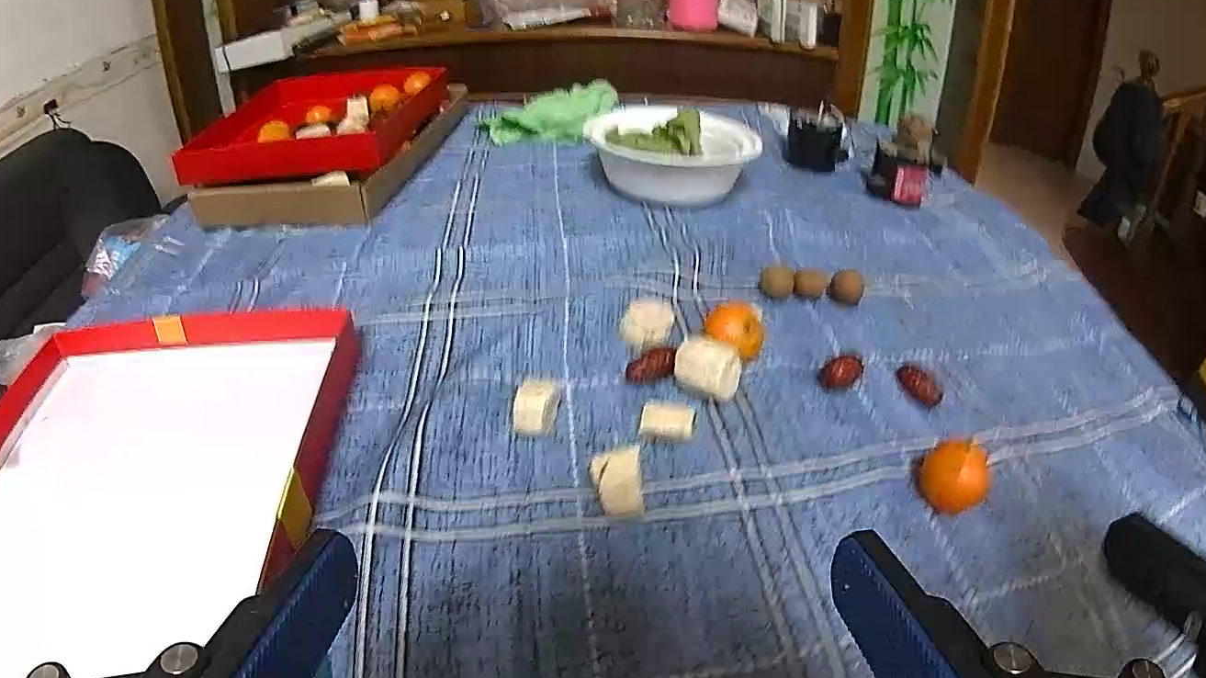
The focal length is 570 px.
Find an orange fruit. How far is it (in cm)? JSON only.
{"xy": [731, 322], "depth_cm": 28.5}
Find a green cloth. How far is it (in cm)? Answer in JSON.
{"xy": [558, 115], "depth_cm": 57.4}
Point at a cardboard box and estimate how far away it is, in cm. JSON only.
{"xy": [298, 202], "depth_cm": 42.3}
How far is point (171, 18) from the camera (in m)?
0.880
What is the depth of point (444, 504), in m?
0.228
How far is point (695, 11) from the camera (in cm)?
73.4
